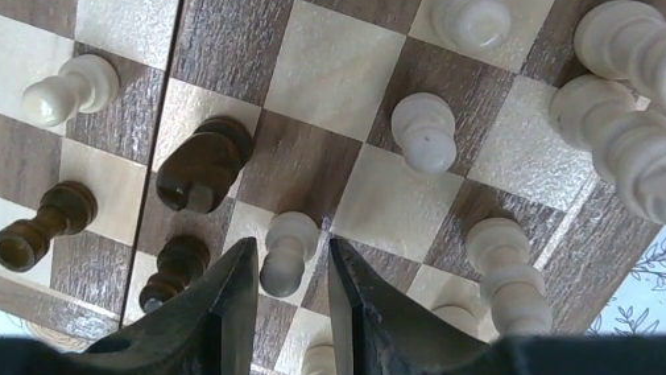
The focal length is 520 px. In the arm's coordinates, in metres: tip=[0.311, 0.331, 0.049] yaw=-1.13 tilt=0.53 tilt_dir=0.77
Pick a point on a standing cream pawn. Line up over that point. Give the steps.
Standing cream pawn: at (286, 260)
Spot straight below the gripper: (289, 253)
Error right in the image ≈ 0.002 m
Error up in the image ≈ 0.004 m
Image right, in the arm's axes = (cos(yaw), sin(yaw)) = (cos(-1.13), sin(-1.13)) = (0.427, -0.904)
Image up, in the arm's axes = (-sin(yaw), cos(yaw)) = (0.904, 0.427)
Move = error right × image right + error up × image up = 0.002 × (0.427, -0.904) + 0.004 × (0.904, 0.427) = (0.004, 0.000) m
Goal = tip + move = (0.311, 0.331) + (0.004, 0.000) = (0.315, 0.331) m
Length of the move = √(0.004² + 0.000²) = 0.004 m
Lined up before moving (within 0.02 m)? 0.004 < 0.02, so yes
